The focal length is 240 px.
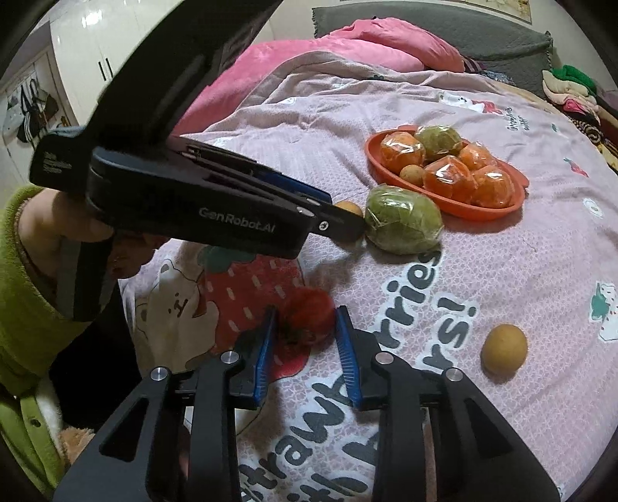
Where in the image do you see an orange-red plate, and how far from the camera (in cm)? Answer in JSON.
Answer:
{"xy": [376, 164], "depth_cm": 17.4}

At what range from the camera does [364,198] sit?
17.7 centimetres

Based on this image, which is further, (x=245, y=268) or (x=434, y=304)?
(x=245, y=268)

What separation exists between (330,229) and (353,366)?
3.15 inches

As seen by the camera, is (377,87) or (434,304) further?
(377,87)

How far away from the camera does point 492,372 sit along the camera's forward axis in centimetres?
7.9

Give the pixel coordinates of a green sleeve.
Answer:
[19,293]

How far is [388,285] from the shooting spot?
0.127m

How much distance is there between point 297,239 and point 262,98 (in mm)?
411

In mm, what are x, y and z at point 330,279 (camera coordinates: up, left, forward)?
(-15, -15, 137)

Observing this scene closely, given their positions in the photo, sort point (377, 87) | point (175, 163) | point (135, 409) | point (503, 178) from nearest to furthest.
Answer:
point (135, 409)
point (175, 163)
point (503, 178)
point (377, 87)

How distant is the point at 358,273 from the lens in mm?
136

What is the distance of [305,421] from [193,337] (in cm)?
8.7

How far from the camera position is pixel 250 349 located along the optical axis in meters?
0.086

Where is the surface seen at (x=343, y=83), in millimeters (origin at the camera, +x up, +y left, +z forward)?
(346, -75, 385)

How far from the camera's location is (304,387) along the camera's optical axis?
0.096 m

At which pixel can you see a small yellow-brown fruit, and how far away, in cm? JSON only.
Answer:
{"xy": [349, 207], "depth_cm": 15.1}

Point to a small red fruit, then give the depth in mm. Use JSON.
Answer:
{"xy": [309, 318], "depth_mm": 108}

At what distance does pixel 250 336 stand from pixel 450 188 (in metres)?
0.156

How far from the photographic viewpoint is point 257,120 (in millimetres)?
331

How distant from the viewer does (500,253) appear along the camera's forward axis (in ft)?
0.382
